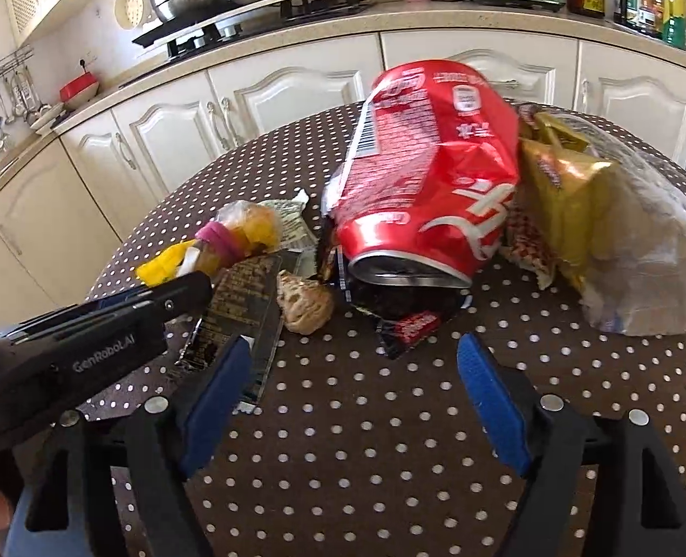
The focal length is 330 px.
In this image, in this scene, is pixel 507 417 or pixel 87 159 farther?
pixel 87 159

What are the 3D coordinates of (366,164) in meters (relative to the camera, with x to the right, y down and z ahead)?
(0.012, -0.057, 0.159)

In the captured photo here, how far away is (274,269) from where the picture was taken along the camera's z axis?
180mm

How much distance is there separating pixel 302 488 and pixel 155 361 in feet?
0.362

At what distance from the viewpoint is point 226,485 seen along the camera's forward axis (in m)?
0.117

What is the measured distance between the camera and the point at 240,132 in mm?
748

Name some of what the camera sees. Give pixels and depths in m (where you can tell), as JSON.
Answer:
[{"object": "small red candy wrapper", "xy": [415, 327], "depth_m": 0.146}, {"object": "dark foil wrapper", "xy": [244, 327], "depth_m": 0.165}, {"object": "gold snack bag", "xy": [568, 187], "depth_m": 0.089}, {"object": "clear plastic bag", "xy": [649, 252]}, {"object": "can", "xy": [427, 187], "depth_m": 0.122}]

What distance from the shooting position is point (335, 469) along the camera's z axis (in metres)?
0.117

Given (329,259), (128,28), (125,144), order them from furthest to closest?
1. (128,28)
2. (125,144)
3. (329,259)

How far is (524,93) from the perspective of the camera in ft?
1.715

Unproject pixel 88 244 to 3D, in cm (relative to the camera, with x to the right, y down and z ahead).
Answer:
(-106.0, -11.4, 108.1)

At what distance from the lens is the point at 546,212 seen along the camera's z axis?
4.36 inches

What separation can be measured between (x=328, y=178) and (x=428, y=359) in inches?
6.50

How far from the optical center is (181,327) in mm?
180

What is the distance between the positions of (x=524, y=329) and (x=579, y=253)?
5.0cm

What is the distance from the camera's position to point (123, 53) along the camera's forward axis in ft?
3.568

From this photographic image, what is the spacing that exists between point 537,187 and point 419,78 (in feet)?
0.237

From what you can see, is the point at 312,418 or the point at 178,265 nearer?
the point at 312,418
